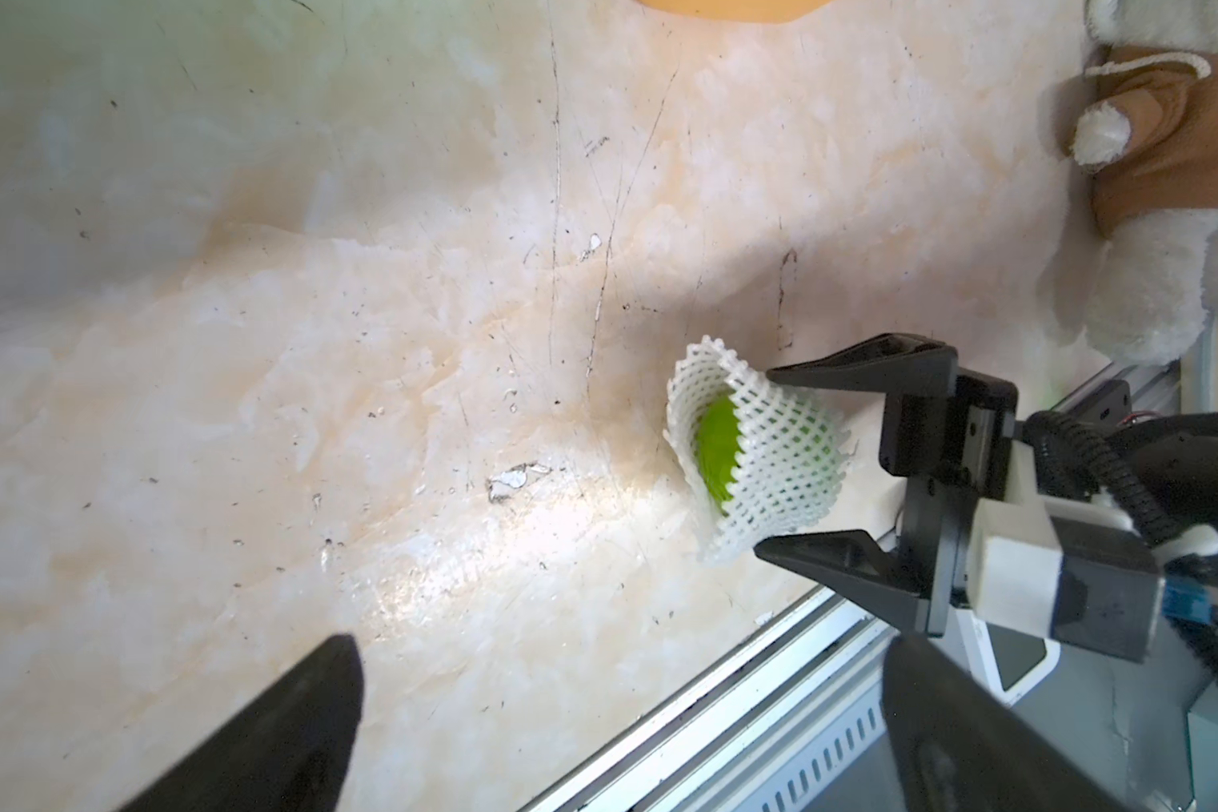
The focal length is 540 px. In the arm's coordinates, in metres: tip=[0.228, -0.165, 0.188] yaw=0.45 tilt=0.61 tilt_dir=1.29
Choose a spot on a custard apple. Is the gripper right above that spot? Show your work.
Custard apple: pixel (718, 450)
Spot straight below the gripper: (463, 464)
Error right in the image ≈ 0.105 m
Error up in the image ≈ 0.007 m
Image right, in the arm's axes = (cos(yaw), sin(yaw)) = (cos(0.45), sin(0.45)) = (0.900, 0.435)
Image up, in the arm's axes = (-sin(yaw), cos(yaw)) = (-0.435, 0.900)
Move = error right × image right + error up × image up = 0.105 × (0.900, 0.435) + 0.007 × (-0.435, 0.900) = (0.091, 0.052) m
New position = tip + move = (0.228, -0.165) + (0.091, 0.052) = (0.319, -0.113) m
Length of the move = √(0.091² + 0.052²) = 0.105 m
Lined up (within 0.02 m)? 0.105 ≥ 0.02, so no
